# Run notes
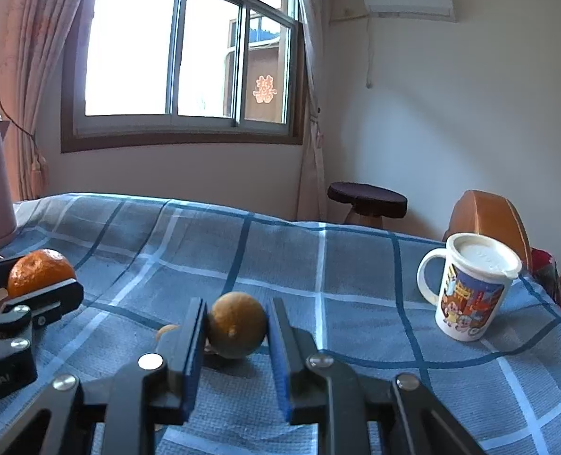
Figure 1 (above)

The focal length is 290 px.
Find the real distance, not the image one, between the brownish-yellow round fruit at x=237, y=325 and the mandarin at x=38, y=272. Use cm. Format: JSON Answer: {"result_cm": 11.8}
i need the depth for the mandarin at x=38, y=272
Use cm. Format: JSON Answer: {"result_cm": 11.8}
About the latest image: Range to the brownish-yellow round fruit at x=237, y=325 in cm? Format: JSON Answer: {"result_cm": 10.4}
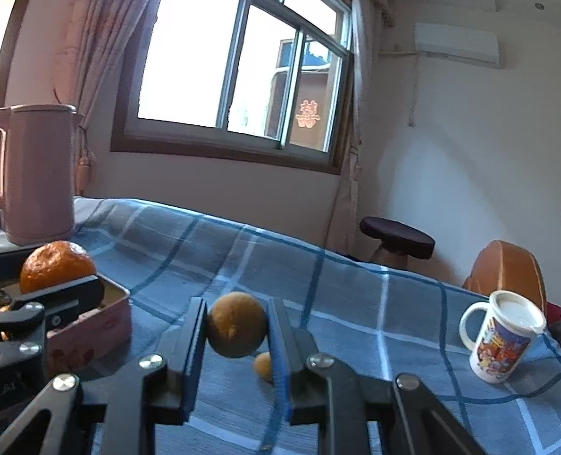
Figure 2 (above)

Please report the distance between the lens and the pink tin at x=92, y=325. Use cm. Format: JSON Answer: {"result_cm": 18.6}
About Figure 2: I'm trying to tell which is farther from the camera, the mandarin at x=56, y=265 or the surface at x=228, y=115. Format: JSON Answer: {"result": "surface at x=228, y=115"}
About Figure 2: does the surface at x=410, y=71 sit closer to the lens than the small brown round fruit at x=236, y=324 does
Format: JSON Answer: {"result": false}
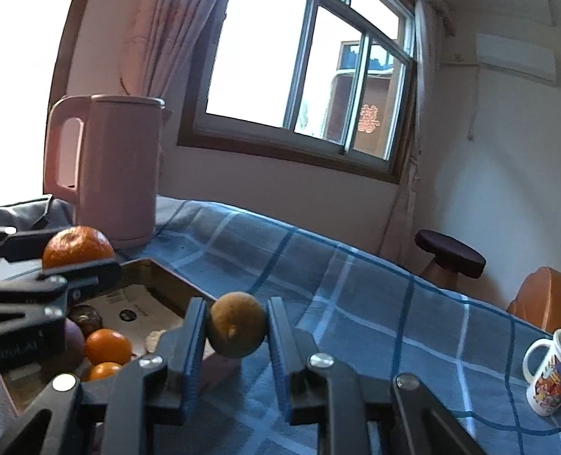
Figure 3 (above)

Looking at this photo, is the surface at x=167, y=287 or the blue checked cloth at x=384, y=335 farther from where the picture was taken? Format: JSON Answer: {"result": "blue checked cloth at x=384, y=335"}
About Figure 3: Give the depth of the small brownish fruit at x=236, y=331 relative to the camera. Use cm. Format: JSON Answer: {"result_cm": 10.4}
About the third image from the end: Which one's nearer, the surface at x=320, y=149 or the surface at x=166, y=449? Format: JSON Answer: {"result": "surface at x=166, y=449"}
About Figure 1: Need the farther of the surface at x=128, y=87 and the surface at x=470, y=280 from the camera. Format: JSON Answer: {"result": "surface at x=128, y=87"}
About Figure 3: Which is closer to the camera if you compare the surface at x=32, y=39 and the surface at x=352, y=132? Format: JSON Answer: {"result": "surface at x=32, y=39"}
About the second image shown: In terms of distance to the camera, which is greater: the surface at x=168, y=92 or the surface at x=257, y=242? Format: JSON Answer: {"result": "surface at x=168, y=92"}
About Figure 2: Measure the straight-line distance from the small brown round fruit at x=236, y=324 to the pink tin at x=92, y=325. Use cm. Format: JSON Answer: {"result_cm": 16.2}
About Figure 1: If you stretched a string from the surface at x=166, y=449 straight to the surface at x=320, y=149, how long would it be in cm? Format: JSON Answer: {"result_cm": 246.7}
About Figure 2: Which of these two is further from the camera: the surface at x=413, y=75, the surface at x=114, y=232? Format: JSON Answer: {"result": "surface at x=413, y=75"}
